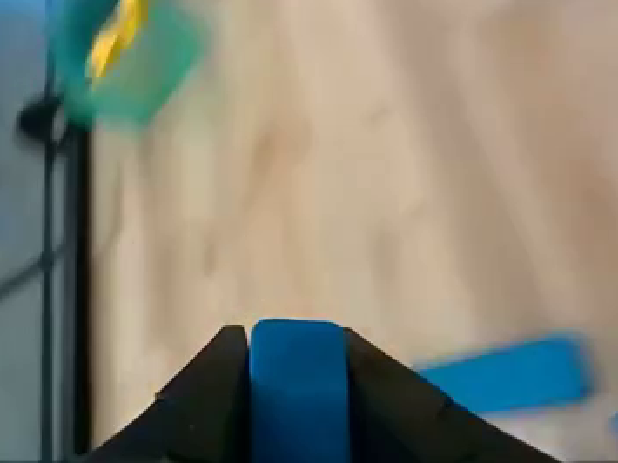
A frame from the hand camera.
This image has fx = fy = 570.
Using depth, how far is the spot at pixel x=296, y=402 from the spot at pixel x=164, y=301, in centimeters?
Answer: 37.7 cm.
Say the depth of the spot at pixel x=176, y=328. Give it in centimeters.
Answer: 42.3 cm.
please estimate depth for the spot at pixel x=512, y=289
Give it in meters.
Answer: 0.297 m.
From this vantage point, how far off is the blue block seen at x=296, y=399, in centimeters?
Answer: 8.2 cm.
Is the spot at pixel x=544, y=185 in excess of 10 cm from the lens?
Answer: Yep.
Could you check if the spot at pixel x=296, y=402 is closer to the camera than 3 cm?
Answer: Nope.
